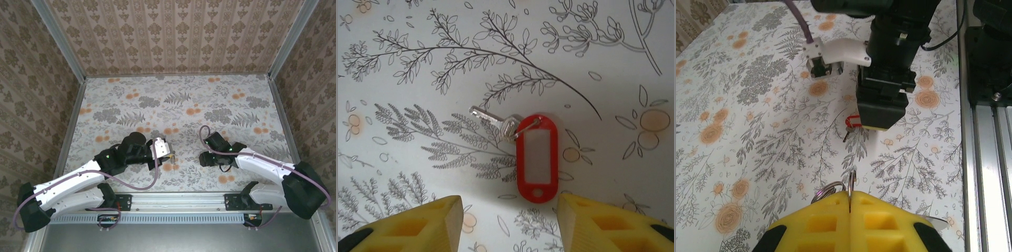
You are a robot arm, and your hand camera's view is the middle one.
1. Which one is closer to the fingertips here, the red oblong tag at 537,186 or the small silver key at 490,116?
red oblong tag
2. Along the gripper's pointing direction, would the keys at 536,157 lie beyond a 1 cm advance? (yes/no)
yes
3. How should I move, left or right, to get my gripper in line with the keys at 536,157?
right
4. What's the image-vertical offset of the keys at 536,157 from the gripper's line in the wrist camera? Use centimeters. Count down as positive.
-0.9
